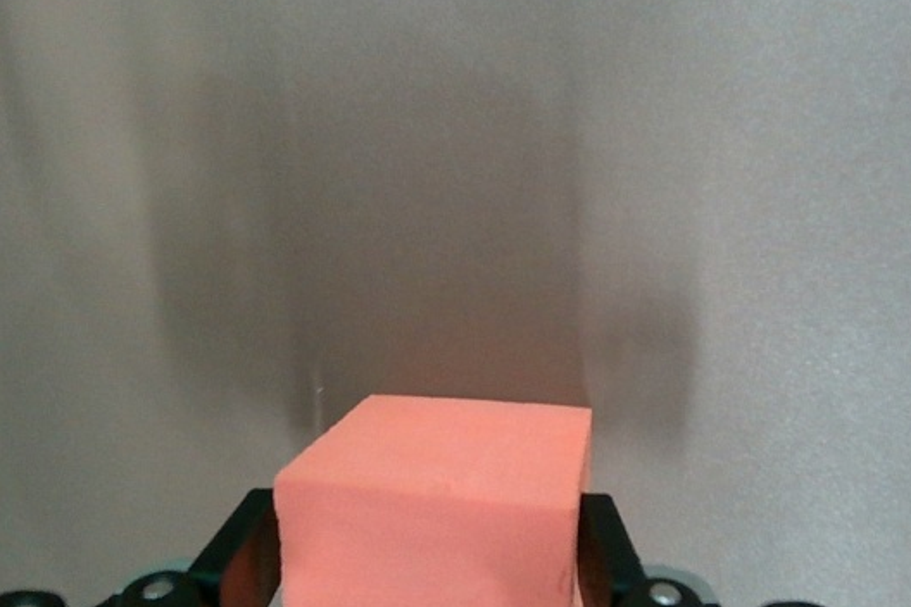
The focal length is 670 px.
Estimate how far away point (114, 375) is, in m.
0.21
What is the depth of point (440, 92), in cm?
17.5
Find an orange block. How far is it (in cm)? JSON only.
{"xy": [433, 557], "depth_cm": 13.3}
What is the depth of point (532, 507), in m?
0.13
